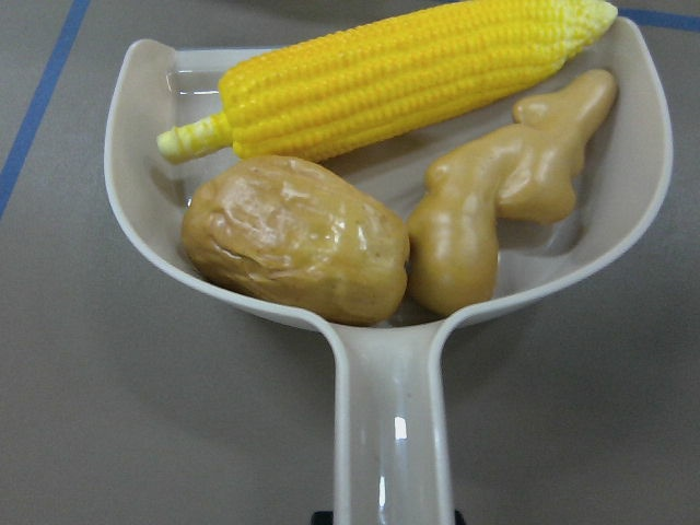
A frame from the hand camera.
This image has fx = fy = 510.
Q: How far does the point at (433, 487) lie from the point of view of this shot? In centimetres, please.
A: Approximately 14.2 centimetres.
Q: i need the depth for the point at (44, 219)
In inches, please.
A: Approximately 10.2 inches.
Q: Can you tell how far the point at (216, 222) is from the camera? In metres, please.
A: Approximately 0.186 metres.
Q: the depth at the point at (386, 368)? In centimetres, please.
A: Approximately 15.7 centimetres.
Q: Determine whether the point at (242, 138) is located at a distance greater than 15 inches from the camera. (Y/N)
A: N.
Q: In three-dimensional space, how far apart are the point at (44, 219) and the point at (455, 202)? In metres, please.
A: Approximately 0.205 metres.
